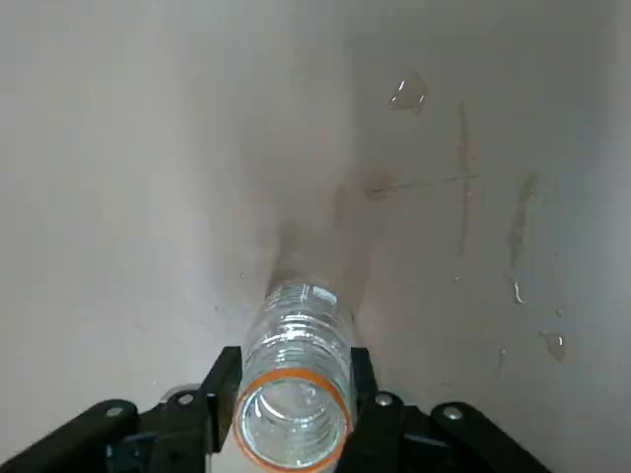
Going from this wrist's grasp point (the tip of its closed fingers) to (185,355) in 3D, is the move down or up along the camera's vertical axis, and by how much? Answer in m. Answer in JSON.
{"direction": "down", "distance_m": 0.021}

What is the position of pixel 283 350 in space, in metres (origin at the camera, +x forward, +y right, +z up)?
(0.147, -0.013, -0.042)

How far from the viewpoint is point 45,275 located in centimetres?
23.4

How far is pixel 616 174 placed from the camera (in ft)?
0.695

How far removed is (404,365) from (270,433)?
118 mm

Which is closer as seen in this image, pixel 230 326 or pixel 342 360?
pixel 342 360

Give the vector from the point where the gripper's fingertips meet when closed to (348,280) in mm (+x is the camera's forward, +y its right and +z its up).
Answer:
(72, 27, 28)

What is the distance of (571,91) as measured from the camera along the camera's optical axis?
8.06 inches

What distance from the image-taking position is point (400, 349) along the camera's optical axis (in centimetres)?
23.5

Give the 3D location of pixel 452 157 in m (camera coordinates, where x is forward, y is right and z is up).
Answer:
(0.213, 0.075, 0.047)

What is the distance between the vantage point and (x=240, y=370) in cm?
14.2

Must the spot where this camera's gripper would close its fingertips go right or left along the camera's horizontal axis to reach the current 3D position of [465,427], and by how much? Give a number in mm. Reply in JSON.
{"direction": "right", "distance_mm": 45}

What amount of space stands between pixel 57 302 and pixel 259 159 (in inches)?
6.13

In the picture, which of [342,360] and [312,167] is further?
[312,167]

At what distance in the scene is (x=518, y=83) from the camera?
205mm

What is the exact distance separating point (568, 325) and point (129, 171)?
0.904 ft

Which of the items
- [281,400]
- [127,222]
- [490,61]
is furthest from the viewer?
[127,222]

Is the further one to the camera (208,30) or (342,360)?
(208,30)

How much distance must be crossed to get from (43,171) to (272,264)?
14.4 centimetres

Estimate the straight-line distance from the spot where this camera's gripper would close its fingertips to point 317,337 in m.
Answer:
0.014

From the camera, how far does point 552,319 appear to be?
8.97 inches

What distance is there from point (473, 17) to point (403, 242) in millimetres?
126

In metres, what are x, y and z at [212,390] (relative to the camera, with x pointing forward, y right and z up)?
(0.115, -0.032, -0.045)

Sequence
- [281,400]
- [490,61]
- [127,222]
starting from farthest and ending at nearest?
[127,222] → [490,61] → [281,400]

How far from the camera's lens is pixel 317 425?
144 mm

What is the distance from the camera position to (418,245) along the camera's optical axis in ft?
0.730

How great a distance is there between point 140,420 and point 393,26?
211mm
